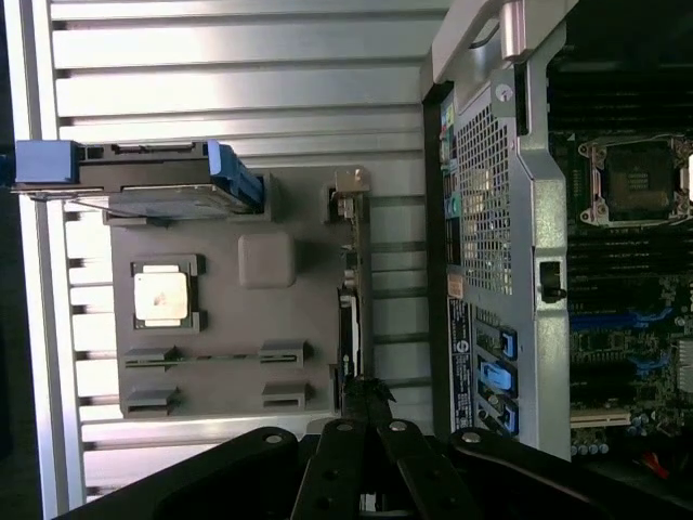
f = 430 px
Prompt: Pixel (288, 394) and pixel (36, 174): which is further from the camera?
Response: pixel (288, 394)

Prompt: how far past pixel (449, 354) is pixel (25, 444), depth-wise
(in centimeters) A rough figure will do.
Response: 86

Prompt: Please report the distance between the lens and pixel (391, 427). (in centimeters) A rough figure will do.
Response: 11

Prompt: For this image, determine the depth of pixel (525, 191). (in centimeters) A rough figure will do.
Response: 21

